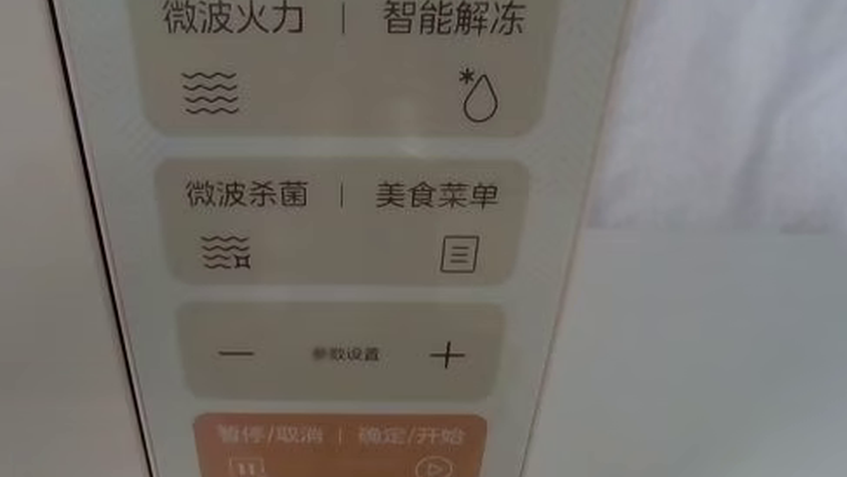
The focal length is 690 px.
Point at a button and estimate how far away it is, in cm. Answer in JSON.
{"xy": [247, 350], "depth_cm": 12.6}
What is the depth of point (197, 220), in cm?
11.1
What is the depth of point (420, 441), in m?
0.14
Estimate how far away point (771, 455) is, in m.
0.26
